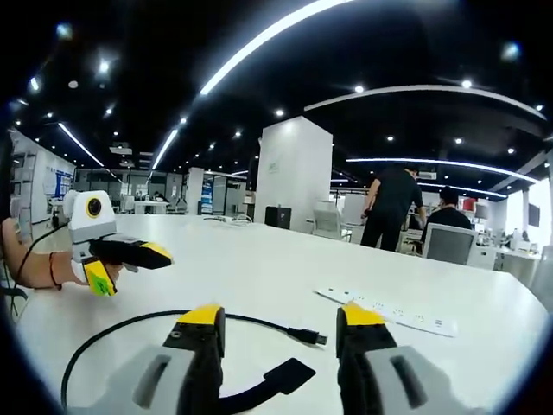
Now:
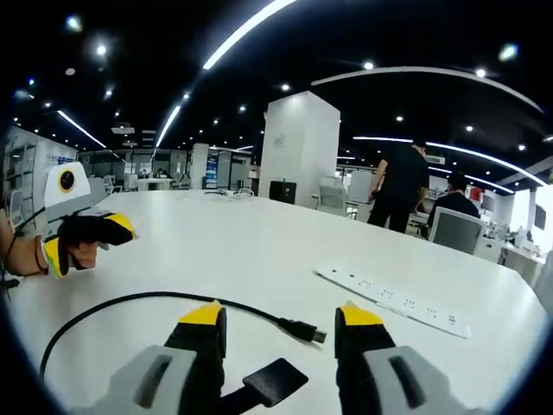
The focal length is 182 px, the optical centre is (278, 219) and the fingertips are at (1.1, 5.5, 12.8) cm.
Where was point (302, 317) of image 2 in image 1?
[305, 327]
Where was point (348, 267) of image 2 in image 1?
[344, 285]
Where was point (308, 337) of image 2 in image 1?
[311, 341]
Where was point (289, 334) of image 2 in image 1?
[295, 339]
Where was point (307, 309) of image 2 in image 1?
[307, 322]
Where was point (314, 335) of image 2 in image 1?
[317, 339]
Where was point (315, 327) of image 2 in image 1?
[318, 332]
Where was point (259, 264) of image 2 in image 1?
[264, 286]
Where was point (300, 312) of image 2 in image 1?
[301, 324]
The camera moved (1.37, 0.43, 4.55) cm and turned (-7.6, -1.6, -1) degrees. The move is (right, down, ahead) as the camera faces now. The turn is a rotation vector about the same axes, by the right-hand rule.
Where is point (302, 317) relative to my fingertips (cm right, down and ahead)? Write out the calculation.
Same point in image 1: (305, 327)
Lens distortion: too large to triangulate
Estimated depth ≈ 19.1 cm
Right of the camera ≈ 2.8 cm
Down from the camera ≈ 11.5 cm
From the fingertips = (right, down, depth) - fingertips = (2.8, 11.5, 19.1) - (1.1, 5.5, 12.8) = (1.7, 6.0, 6.3) cm
Would closing now pinch that exact spot? no
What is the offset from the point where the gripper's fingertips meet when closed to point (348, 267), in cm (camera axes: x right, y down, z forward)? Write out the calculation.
Same point in image 1: (344, 285)
Lens distortion: small
With the camera's turn undone = (344, 285) rotated by (7.6, 1.6, 1) degrees = (346, 260)
Shift in y = 260 - 267 = -7 px, too small to triangulate
Estimated depth ≈ 33.0 cm
Right of the camera ≈ 13.7 cm
Down from the camera ≈ 9.4 cm
From the fingertips = (right, down, depth) - fingertips = (13.7, 9.4, 33.0) - (1.1, 5.5, 12.8) = (12.6, 3.9, 20.2) cm
Would closing now pinch that exact spot? no
